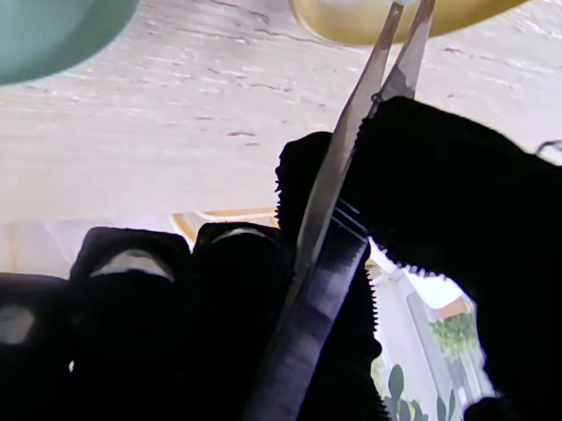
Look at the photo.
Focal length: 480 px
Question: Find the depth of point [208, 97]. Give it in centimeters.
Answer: 23.0 cm

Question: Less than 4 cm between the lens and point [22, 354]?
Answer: no

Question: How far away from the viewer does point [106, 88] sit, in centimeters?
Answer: 19.8 cm

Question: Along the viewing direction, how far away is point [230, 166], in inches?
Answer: 14.4 in

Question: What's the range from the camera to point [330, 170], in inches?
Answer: 3.8 in

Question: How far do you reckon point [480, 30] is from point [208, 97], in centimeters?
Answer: 12.7 cm

